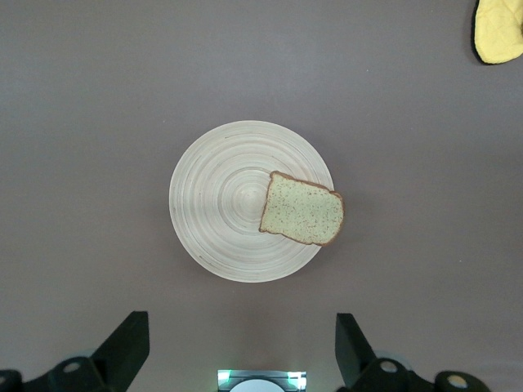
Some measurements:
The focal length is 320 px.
The bread has a width of five inches.
The actual distance between the bread located at (x=304, y=211) and the plate located at (x=221, y=179) is close to six inches.
